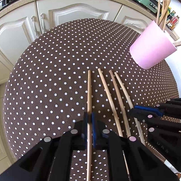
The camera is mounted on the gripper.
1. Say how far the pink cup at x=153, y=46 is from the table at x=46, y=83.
206mm
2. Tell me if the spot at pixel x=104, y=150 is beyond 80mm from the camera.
yes
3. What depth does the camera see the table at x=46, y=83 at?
121mm
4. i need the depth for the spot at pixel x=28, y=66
119mm
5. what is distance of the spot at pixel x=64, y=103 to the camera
120mm
